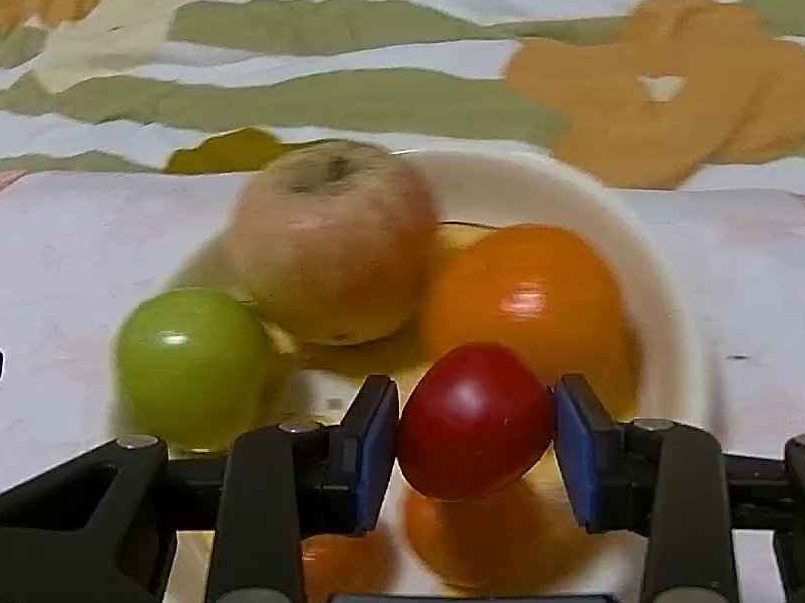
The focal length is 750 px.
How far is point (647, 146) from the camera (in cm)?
56.8
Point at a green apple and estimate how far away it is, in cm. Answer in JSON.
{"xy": [195, 357], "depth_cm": 21.6}
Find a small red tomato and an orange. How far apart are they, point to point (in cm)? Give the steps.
Small red tomato: pixel (477, 420), depth ≈ 13.3 cm
Orange: pixel (533, 290), depth ≈ 20.7 cm
Difference across the image ≈ 2.4 cm
Depth difference = 20.7 − 13.3 = 7.4 cm
Straight-line distance = √(difference across the image² + depth difference²) = √(2.4² + 7.4²) = 7.8 cm
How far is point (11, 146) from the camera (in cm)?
79.9
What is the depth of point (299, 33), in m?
0.772
